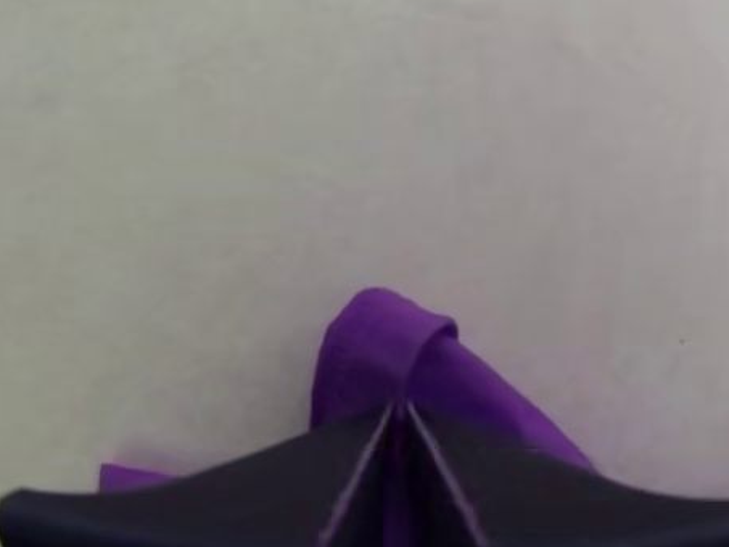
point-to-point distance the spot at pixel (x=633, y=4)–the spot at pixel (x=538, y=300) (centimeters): 13.4
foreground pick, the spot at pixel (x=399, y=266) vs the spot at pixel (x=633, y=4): spot at pixel (x=399, y=266)
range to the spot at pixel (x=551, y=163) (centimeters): 17.1
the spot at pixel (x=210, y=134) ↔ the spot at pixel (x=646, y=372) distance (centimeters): 15.8
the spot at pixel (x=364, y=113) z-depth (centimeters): 16.5
